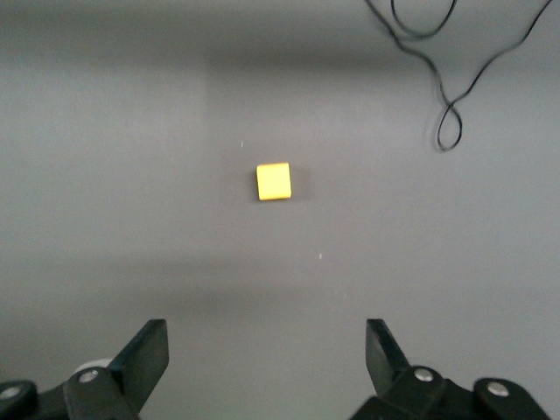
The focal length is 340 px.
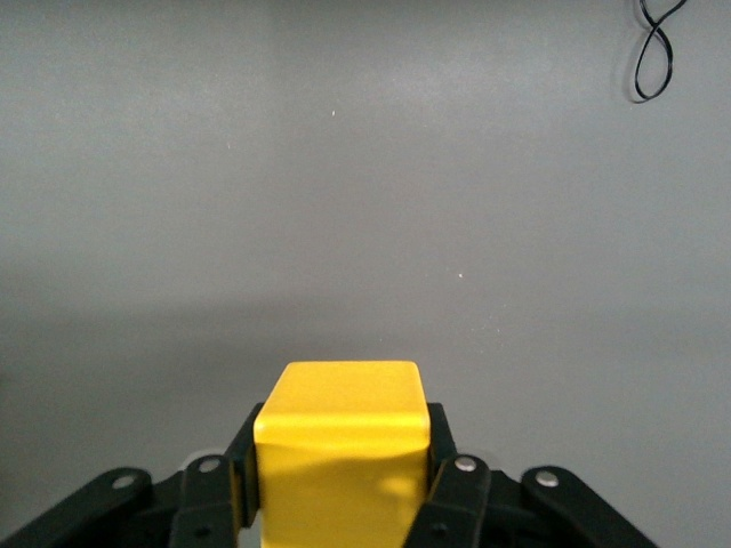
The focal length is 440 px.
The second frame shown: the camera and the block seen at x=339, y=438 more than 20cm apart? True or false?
false
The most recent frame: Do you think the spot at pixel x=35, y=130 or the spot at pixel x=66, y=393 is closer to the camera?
The spot at pixel x=35, y=130.
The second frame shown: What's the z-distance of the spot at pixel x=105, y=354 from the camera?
It's roughly 55.0cm from the lens.
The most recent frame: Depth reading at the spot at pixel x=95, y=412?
Roughly 56.9cm.
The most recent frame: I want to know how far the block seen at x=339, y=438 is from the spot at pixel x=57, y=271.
54.7cm
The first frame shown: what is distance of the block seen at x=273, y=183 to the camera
Roughly 55.0cm.
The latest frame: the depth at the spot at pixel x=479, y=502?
Around 9.6cm.
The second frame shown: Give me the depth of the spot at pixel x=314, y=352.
The spot at pixel x=314, y=352 sits about 55.0cm away.
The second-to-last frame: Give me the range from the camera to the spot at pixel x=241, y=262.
59.9cm, roughly.
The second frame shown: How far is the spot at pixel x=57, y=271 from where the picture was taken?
Maybe 52.5cm.
